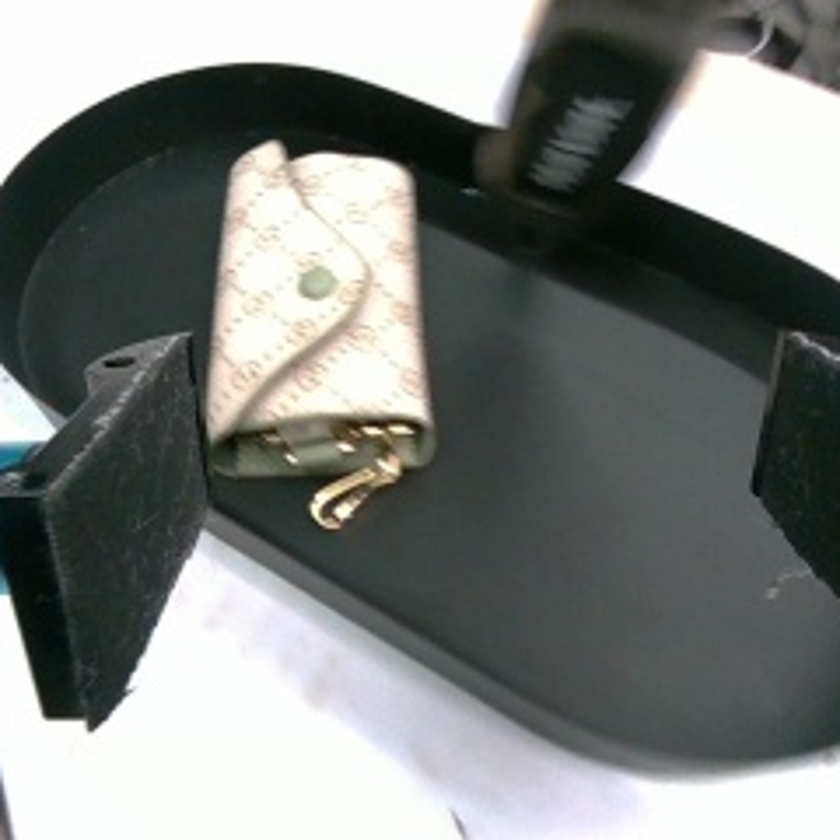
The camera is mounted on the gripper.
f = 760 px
How far does the camera sit from the beige monogram key pouch seen at (x=316, y=383)?
0.201 metres

How wide does the hand have to open to take the beige monogram key pouch seen at (x=316, y=383)?
0.057 metres

Estimate the camera's range to the black tray seen at (x=568, y=565).
0.205 metres

